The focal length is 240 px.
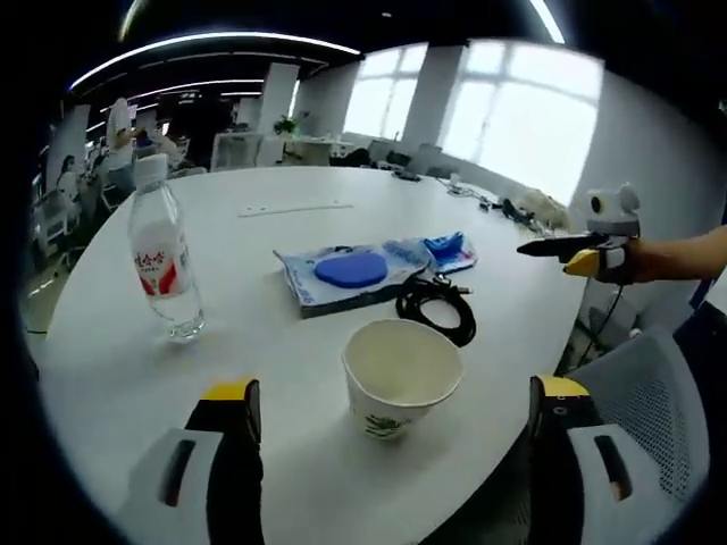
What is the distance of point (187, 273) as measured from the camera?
161mm

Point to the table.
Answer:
(102,341)

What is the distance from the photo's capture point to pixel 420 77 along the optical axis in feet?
7.929

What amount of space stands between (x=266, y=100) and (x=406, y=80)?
3.279 metres

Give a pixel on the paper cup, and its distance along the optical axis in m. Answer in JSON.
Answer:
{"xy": [402, 375], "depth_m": 0.182}

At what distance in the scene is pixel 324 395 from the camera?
185mm

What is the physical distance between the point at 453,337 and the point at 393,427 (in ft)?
0.506

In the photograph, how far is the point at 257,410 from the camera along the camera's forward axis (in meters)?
0.087

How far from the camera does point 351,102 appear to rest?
142.20 inches

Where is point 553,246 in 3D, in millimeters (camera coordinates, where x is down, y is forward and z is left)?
(-45, 271, -228)

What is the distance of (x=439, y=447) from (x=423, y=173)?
2181 mm

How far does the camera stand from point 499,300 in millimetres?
377

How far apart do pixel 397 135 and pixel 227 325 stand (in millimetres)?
3519

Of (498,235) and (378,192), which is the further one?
(378,192)

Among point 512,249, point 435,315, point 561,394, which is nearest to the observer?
point 561,394

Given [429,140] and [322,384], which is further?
[429,140]

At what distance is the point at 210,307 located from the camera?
226mm

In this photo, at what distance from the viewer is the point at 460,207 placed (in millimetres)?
898

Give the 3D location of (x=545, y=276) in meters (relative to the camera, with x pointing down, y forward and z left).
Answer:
(-0.010, 0.534, -0.414)
